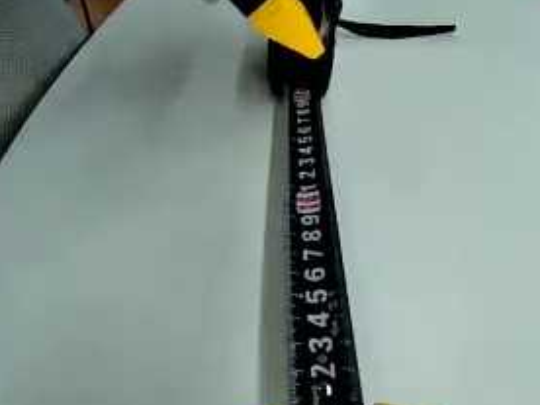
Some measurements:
The spot at pixel <192, 108> sits 28 centimeters from the camera.
Comparing how far the spot at pixel <65, 376> and the spot at pixel <114, 214> are from the camera, the farther is the spot at pixel <114, 214>.
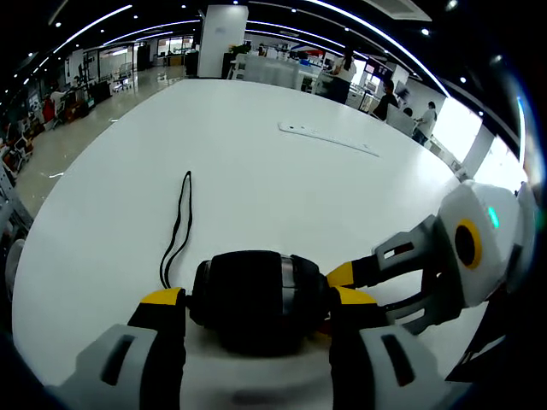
The spot at pixel <291, 80> sits 124 centimeters from the camera.
Comparing how far the spot at pixel <210, 97> and the spot at pixel <220, 144> are from the camera, the farther is the spot at pixel <210, 97>.
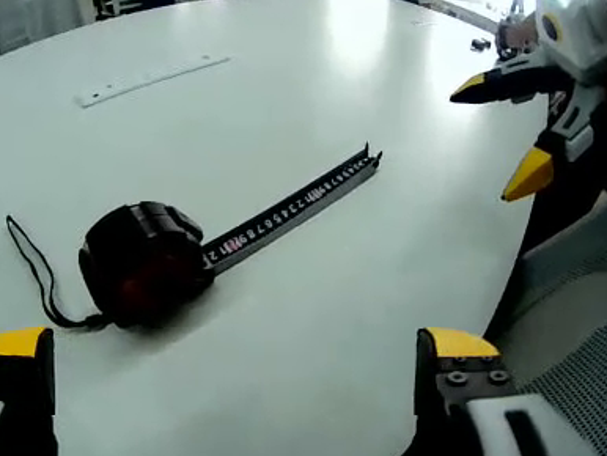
The spot at pixel <323, 55> sits 65 centimeters from the camera.
Comparing how far the spot at pixel <147, 346> and the spot at pixel <156, 150> are from the camera, the farther is the spot at pixel <156, 150>.
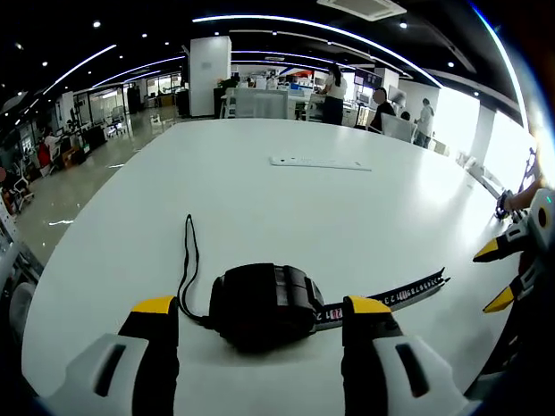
The spot at pixel <375, 222> sits 31 centimeters from the camera.
Comparing how far the spot at pixel <187, 266> and the spot at pixel <184, 79> are from the camera, the farther is the spot at pixel <184, 79>.
